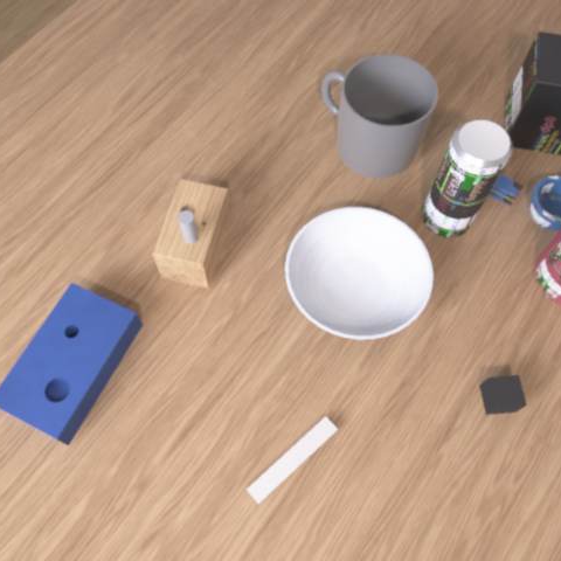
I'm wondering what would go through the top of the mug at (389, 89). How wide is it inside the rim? 0.09 m
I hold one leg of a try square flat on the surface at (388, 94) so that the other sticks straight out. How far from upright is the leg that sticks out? 88°
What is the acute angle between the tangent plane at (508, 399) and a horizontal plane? 0°
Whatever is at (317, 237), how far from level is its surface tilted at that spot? 52°
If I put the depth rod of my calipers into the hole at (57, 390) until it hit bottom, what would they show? 0.01 m
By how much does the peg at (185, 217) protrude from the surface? 0.04 m
